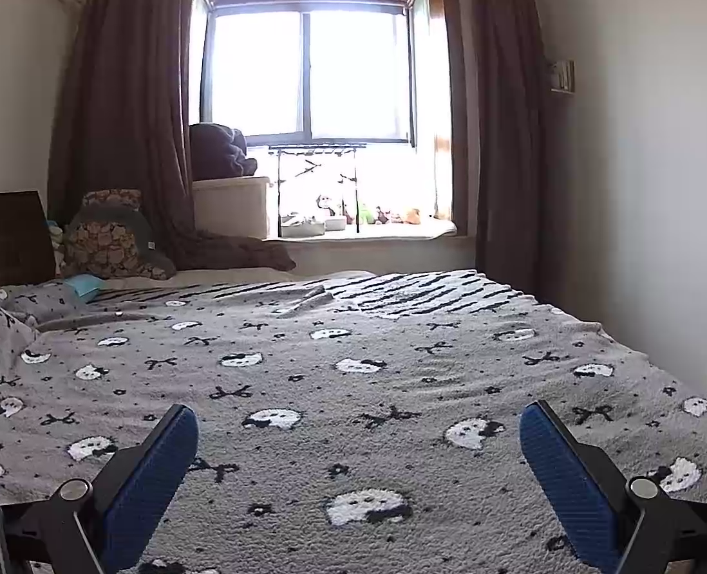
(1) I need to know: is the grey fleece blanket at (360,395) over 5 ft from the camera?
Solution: No
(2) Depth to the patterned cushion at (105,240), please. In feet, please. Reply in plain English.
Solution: The patterned cushion at (105,240) sits about 5.0 ft away.
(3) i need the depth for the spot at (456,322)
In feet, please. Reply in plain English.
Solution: I'd estimate 3.3 ft.
